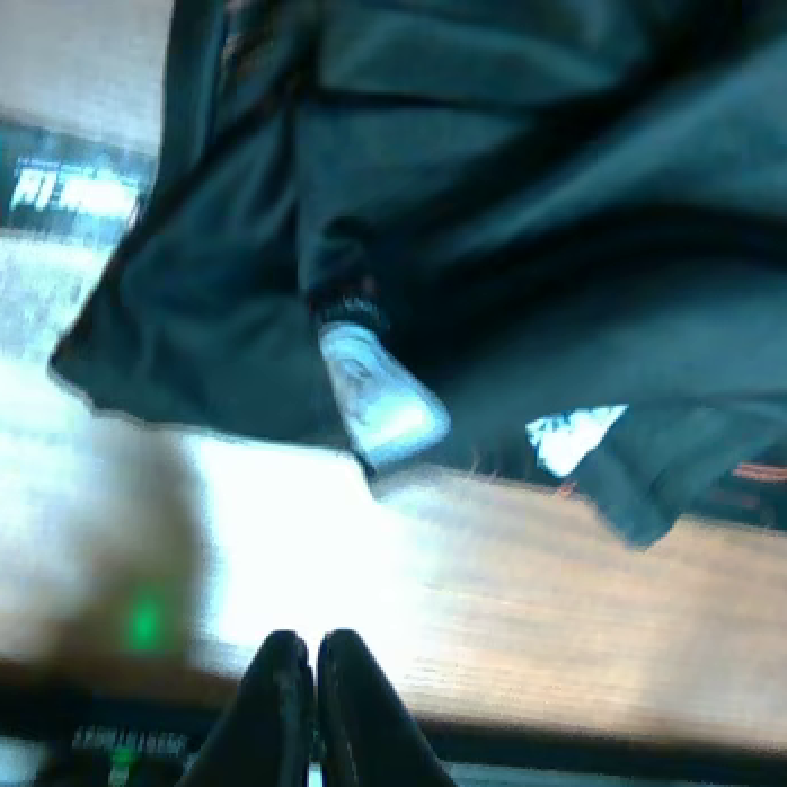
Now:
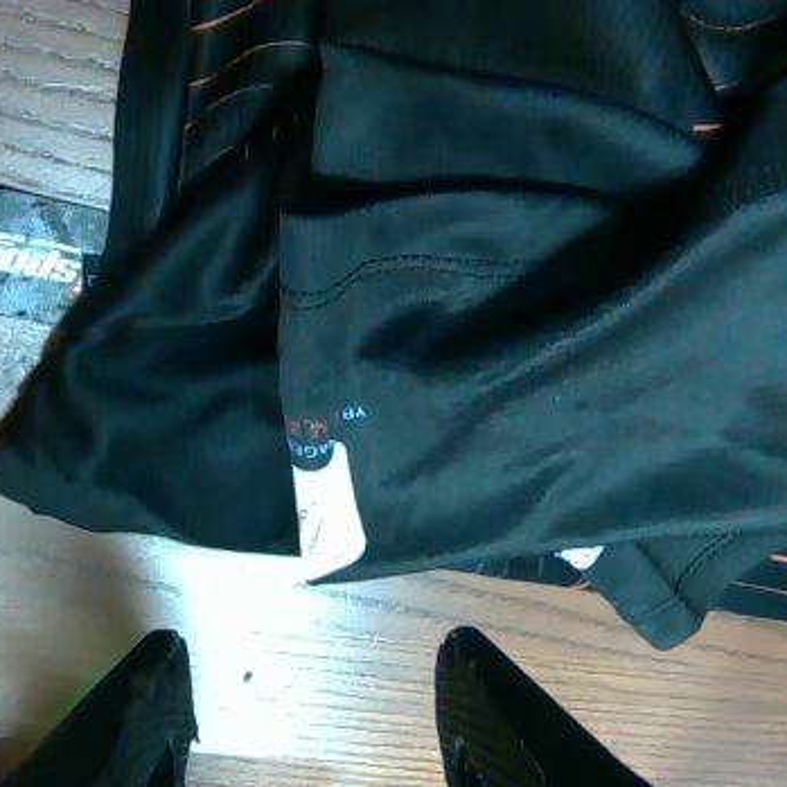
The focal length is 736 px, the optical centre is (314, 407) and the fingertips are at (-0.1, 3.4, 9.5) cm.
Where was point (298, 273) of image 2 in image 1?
[311, 166]
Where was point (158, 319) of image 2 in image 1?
[197, 243]
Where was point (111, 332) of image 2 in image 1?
[159, 250]
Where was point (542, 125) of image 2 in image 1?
[499, 58]
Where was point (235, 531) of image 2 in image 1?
[267, 423]
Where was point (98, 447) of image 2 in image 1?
[147, 347]
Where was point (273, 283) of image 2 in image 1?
[292, 209]
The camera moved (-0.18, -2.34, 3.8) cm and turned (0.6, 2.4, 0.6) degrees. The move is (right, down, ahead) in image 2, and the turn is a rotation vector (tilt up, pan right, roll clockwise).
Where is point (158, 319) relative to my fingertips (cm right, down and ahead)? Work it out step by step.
Same point in image 1: (197, 243)
Lens distortion: small
Corrected for the turn = (197, 243) rotated by (-0.6, -2.4, -0.6) degrees = (164, 251)
Shift in y = 251 − 319 = -68 px
Pixels from centre = 251 − 407 = -156 px
Depth = (focal length × move down − pixels from centre × move ahead) / shift = (736 × (-2.34) − (-156) × 3.8) / (-68) = (-1722.24 − (-592.8)) / (-68) = -1129.44 / (-68) = 16.6 cm
Right of the camera = (x − centre x) × depth / focal length = (158 − 314) × 16.6 / 736 = -3.5 cm
Down from the camera = (y − centre y) × depth / focal length = (319 − 407) × 16.6 / 736 = -2.0 cm
From the fingertips = (right, down, depth) − fingertips = (-3.5, -2.0, 16.6) − (-0.1, 3.4, 9.5) = (-3.4, -5.4, 7.1) cm
Between the fingers? no
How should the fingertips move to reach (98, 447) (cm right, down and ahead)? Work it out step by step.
Same point in image 1: (147, 347)
Lens distortion: small
Corrected for the turn = (147, 347) rotated by (-0.6, -2.4, -0.6) degrees = (114, 356)
Shift in y = 356 − 447 = -91 px
Pixels from centre = 356 − 407 = -51 px
Depth = (focal length × move down − pixels from centre × move ahead) / shift = (736 × (-2.34) − (-51) × 3.8) / (-91) = (-1722.24 − (-193.8)) / (-91) = -1528.44 / (-91) = 16.8 cm
Right of the camera = (x − centre x) × depth / focal length = (98 − 314) × 16.8 / 736 = -4.9 cm
Down from the camera = (y − centre y) × depth / focal length = (447 − 407) × 16.8 / 736 = 0.9 cm
From the fingertips = (right, down, depth) − fingertips = (-4.9, 0.9, 16.8) − (-0.1, 3.4, 9.5) = (-4.8, -2.5, 7.3) cm
Between the fingers? no
